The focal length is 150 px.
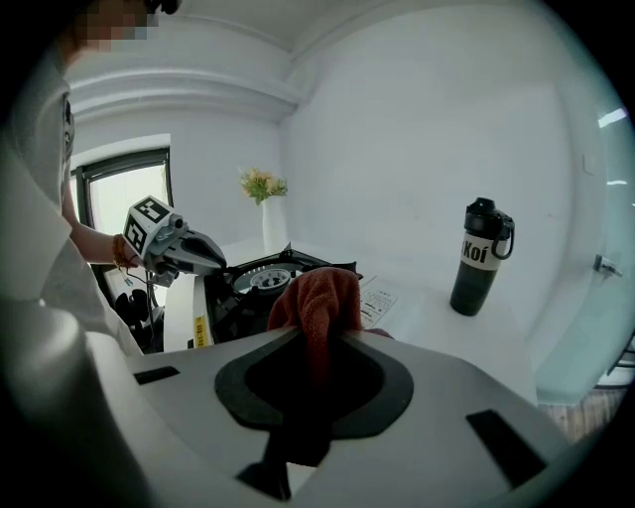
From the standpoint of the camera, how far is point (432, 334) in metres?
0.19

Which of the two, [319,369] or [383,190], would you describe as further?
[383,190]

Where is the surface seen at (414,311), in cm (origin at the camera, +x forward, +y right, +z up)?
(25.1, 18.9, -11.2)

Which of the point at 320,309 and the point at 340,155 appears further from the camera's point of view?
the point at 340,155

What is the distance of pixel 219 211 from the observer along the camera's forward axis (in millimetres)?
1158

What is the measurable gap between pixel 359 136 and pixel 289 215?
100.1cm

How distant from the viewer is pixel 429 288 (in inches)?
12.46

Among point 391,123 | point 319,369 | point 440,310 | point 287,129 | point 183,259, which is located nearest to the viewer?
point 319,369

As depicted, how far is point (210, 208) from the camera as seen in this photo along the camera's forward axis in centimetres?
110.4

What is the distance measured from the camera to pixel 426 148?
0.58 m

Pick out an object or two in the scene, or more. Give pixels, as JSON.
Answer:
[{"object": "leaflet", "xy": [375, 297]}, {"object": "cloth", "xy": [317, 303]}, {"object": "stove", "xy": [259, 282]}]

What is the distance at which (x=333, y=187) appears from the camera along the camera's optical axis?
1066 mm

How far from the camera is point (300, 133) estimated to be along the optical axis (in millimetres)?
1164

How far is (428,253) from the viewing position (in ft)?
2.37

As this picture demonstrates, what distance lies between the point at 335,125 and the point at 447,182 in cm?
85.4

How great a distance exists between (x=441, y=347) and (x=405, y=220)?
2.502ft

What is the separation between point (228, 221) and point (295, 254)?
1.18 metres

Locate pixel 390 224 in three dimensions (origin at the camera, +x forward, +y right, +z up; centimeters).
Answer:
(84.3, 44.5, 17.5)
